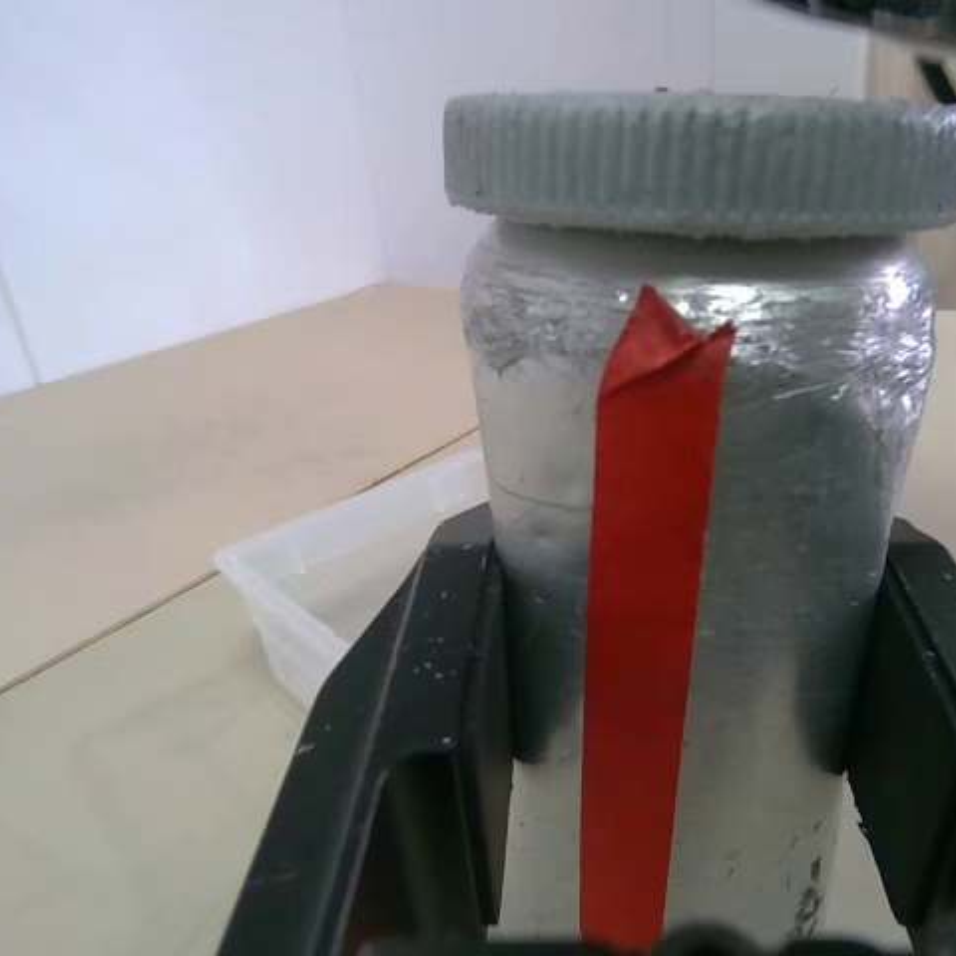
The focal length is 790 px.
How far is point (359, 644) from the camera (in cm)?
7.0
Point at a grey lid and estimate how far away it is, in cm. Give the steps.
Location: (688, 164)
Endpoints: (709, 235), (713, 93)
Apparent span = sqrt((713 - 709)**2 + (235 - 93)**2) = 142 px
Physical span ~ 1.0 cm
Depth = focal length * physical span / apparent span = 790 * 1.0 / 142 = 5.6 cm
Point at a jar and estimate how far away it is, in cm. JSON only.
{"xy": [767, 210], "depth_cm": 5.8}
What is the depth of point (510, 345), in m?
0.066
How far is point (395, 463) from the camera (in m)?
0.409
